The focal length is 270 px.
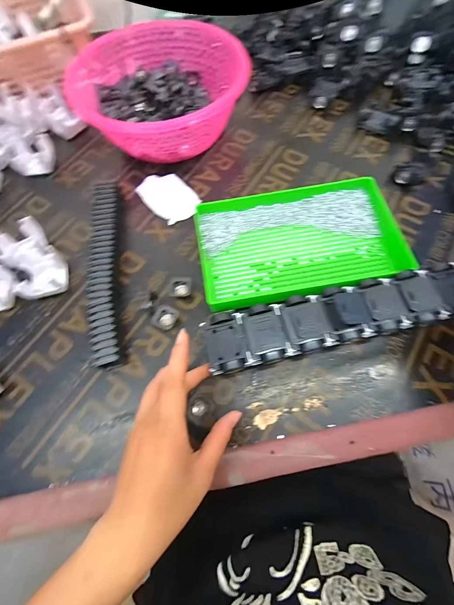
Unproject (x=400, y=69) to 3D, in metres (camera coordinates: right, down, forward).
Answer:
(0.307, -0.413, 0.474)

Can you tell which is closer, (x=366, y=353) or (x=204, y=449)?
(x=204, y=449)

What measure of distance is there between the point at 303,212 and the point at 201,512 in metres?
0.436

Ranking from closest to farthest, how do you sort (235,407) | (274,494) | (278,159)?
1. (235,407)
2. (274,494)
3. (278,159)

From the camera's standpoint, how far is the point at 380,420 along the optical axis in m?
0.281

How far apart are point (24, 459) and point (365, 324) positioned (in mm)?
388

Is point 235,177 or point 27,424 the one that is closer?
point 27,424

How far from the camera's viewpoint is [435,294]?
0.289m

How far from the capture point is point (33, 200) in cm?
41.8

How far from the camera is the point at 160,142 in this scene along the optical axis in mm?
371

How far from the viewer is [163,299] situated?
34.3 centimetres

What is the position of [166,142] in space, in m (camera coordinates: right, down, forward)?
(-0.084, -0.224, 0.373)

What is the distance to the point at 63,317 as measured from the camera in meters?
0.347

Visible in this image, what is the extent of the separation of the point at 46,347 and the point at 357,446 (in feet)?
1.214

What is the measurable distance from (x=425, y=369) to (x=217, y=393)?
236mm

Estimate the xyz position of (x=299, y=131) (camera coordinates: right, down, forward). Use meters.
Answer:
(0.124, -0.295, 0.460)

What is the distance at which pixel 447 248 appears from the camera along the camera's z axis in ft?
1.181

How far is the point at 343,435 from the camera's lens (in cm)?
27.3

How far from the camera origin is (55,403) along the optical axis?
0.304 m

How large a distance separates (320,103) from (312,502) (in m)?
0.636

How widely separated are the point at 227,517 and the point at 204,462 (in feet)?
0.734

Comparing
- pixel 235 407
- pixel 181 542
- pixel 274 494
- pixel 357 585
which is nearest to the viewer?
pixel 357 585

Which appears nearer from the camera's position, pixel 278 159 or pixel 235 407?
pixel 235 407
